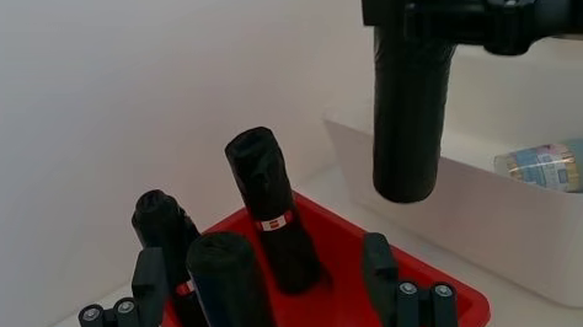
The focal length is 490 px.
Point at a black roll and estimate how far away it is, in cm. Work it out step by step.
Position in the image: (231, 303)
Edge pixels: (202, 308), (265, 286)
Size in pixels = sqrt((265 - 202)**2 + (308 - 286)**2) = 67 px
Physical size ~ 3.9 cm
Distance from the camera = focal length * physical size / size in pixels = 490 * 3.9 / 67 = 28.5 cm
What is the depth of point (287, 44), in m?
0.589
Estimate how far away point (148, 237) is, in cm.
35.4
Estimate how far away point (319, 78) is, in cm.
62.2
